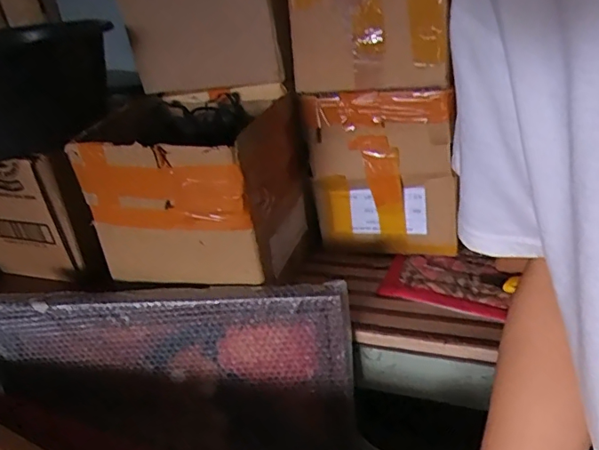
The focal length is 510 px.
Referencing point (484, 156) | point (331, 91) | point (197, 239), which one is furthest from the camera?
point (331, 91)

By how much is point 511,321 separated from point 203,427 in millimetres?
584

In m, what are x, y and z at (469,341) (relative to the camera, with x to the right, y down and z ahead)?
(0.240, 0.164, 0.721)

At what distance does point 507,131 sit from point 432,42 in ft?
1.699

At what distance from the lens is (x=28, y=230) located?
0.918 metres

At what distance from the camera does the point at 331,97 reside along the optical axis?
2.770 feet

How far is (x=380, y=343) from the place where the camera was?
2.500 feet

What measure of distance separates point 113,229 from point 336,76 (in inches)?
17.01

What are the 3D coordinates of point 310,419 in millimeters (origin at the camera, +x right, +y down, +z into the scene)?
(19, 326, 859)

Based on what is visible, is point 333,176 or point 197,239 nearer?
point 197,239

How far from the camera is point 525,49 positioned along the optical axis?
0.254 m

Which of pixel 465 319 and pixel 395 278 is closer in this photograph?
pixel 465 319

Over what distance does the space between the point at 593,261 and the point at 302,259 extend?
75.2 centimetres

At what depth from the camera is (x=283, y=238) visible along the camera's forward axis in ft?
2.784

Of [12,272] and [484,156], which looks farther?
[12,272]

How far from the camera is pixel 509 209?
1.091 feet

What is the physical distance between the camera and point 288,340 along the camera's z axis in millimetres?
760

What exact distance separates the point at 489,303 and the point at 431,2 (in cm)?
45.8

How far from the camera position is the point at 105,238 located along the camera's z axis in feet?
2.686

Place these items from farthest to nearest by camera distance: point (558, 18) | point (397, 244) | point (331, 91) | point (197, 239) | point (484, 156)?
point (397, 244), point (331, 91), point (197, 239), point (484, 156), point (558, 18)

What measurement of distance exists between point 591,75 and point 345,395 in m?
0.640

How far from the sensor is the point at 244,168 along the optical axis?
27.26 inches

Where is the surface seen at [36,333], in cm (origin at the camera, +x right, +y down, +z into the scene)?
(-42.0, 17.3, 81.8)
